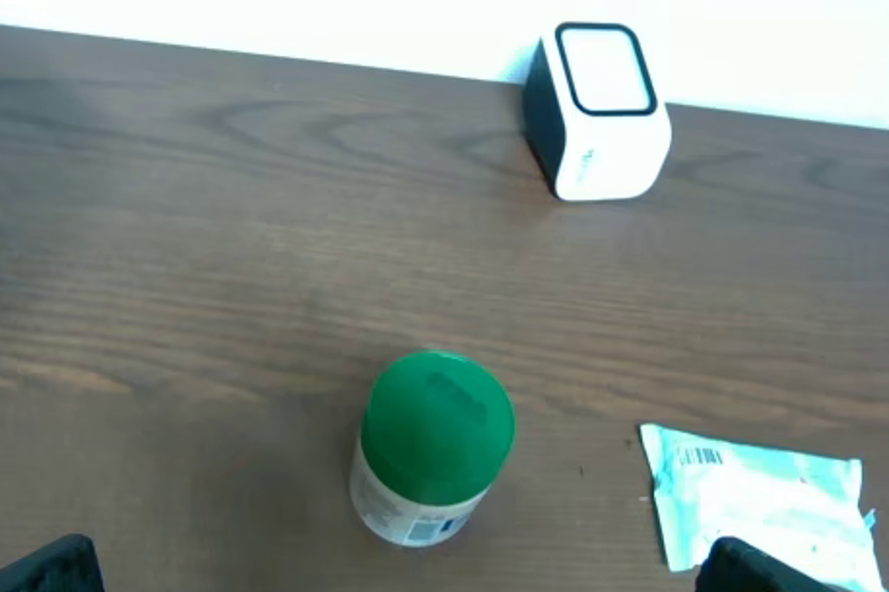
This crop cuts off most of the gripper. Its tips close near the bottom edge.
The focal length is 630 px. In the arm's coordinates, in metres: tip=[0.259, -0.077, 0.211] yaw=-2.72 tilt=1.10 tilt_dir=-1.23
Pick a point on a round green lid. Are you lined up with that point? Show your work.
Round green lid: pixel (439, 418)
Where the gripper would land, going straight down: below the image
Gap right in the image ≈ 0.041 m
Gap up in the image ≈ 0.106 m
Image right, in the arm's axes = (cos(yaw), sin(yaw)) = (cos(-2.72), sin(-2.72)) = (-0.912, -0.409)
Image up, in the arm's axes = (-sin(yaw), cos(yaw)) = (0.409, -0.912)
Move = gap right × image right + gap up × image up = 0.041 × (-0.912, -0.409) + 0.106 × (0.409, -0.912) = (0.006, -0.113) m
Goal = tip + move = (0.259, -0.077) + (0.006, -0.113) = (0.265, -0.190) m
Distance to move = √(0.006² + (-0.113)²) = 0.113 m
Lined up (within 0.02 m)? 0.113 ≥ 0.02, so no
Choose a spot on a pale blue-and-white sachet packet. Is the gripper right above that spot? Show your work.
Pale blue-and-white sachet packet: pixel (763, 495)
Where the gripper would land, going straight down: below the image
Gap right in the image ≈ 0.237 m
Gap up in the image ≈ 0.111 m
Image right, in the arm's axes = (cos(yaw), sin(yaw)) = (cos(-2.72), sin(-2.72)) = (-0.912, -0.409)
Image up, in the arm's axes = (-sin(yaw), cos(yaw)) = (0.409, -0.912)
Move = gap right × image right + gap up × image up = 0.237 × (-0.912, -0.409) + 0.111 × (0.409, -0.912) = (-0.171, -0.198) m
Goal = tip + move = (0.259, -0.077) + (-0.171, -0.198) = (0.088, -0.275) m
Distance to move = √((-0.171)² + (-0.198)²) = 0.262 m
Lined up (within 0.02 m)? 0.262 ≥ 0.02, so no
